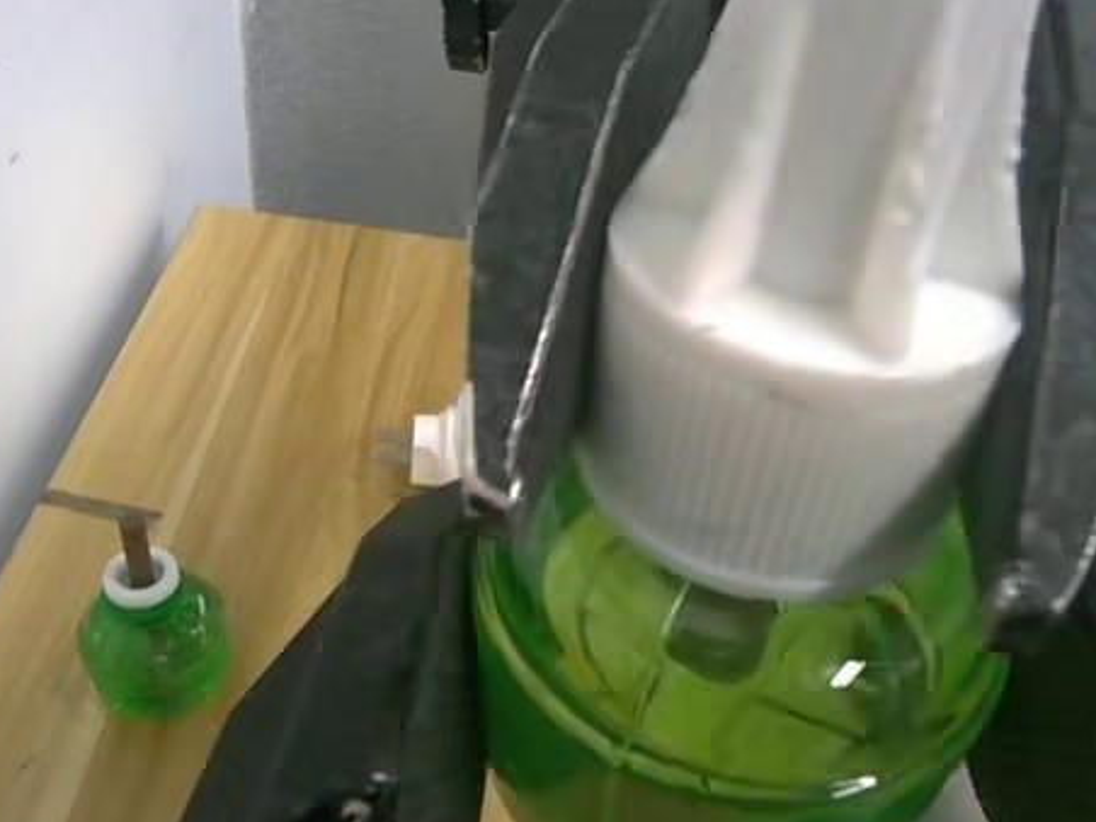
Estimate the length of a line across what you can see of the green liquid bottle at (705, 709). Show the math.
Physical span ≈ 3.6 cm
Endpoints: (481, 685), (975, 738)
Apparent span = √((975 − 481)² + (738 − 685)²) = 497 px
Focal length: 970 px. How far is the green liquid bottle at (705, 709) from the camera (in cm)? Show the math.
Depth = focal length × physical span ÷ apparent span = 970 × 3.6 ÷ 497 = 7.0 cm
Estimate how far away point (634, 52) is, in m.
0.065
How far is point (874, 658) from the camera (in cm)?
6.5
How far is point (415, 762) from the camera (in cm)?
6.0
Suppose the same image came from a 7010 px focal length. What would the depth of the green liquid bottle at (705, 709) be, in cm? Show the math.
Depth = focal length × physical span ÷ apparent span = 7010 × 3.6 ÷ 497 = 50.8 cm
